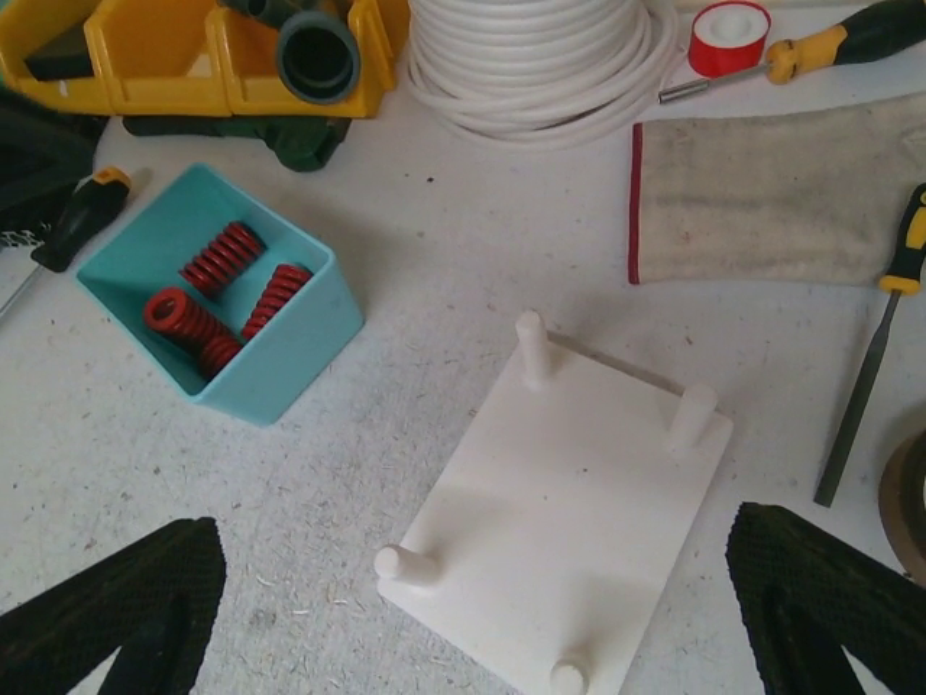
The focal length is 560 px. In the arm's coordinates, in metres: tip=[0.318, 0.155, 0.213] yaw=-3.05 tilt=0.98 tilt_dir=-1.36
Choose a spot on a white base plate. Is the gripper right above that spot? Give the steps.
White base plate: pixel (554, 520)
Going straight down, the gripper lands at: (539, 610)
Gap right in the picture ~ 0.011 m
Gap up in the picture ~ 0.040 m
Picture right, in the arm's axes = (cos(yaw), sin(yaw)) = (cos(-3.05), sin(-3.05)) = (-0.996, -0.091)
Picture up, in the arm's axes = (-sin(yaw), cos(yaw)) = (0.091, -0.996)
Move = gap right * picture right + gap up * picture up = 0.011 * (-0.996, -0.091) + 0.040 * (0.091, -0.996) = (-0.007, -0.041) m
Target = tip + move = (0.318, 0.155) + (-0.007, -0.041) = (0.311, 0.114) m
Length of the move = sqrt((-0.007)**2 + (-0.041)**2) = 0.042 m
Lined up (within 0.02 m)? 0.042 >= 0.02, so no
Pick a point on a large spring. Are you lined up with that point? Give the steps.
Large spring: pixel (236, 246)
Going straight down, the gripper lands at: (539, 610)
Gap right in the picture ~ -0.195 m
Gap up in the picture ~ 0.230 m
Picture right, in the arm's axes = (cos(yaw), sin(yaw)) = (cos(-3.05), sin(-3.05)) = (-0.996, -0.091)
Picture up, in the arm's axes = (-sin(yaw), cos(yaw)) = (0.091, -0.996)
Move = gap right * picture right + gap up * picture up = -0.195 * (-0.996, -0.091) + 0.230 * (0.091, -0.996) = (0.215, -0.211) m
Target = tip + move = (0.318, 0.155) + (0.215, -0.211) = (0.533, -0.056) m
Length of the move = sqrt(0.215**2 + (-0.211)**2) = 0.301 m
Lined up (within 0.02 m)? 0.301 >= 0.02, so no
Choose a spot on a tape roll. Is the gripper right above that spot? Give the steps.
Tape roll: pixel (728, 29)
Going straight down, the gripper lands at: (539, 610)
Gap right in the picture ~ 0.156 m
Gap up in the picture ~ 0.364 m
Picture right, in the arm's axes = (cos(yaw), sin(yaw)) = (cos(-3.05), sin(-3.05)) = (-0.996, -0.091)
Picture up, in the arm's axes = (-sin(yaw), cos(yaw)) = (0.091, -0.996)
Move = gap right * picture right + gap up * picture up = 0.156 * (-0.996, -0.091) + 0.364 * (0.091, -0.996) = (-0.122, -0.377) m
Target = tip + move = (0.318, 0.155) + (-0.122, -0.377) = (0.196, -0.222) m
Length of the move = sqrt((-0.122)**2 + (-0.377)**2) = 0.396 m
Lined up (within 0.02 m)? 0.396 >= 0.02, so no
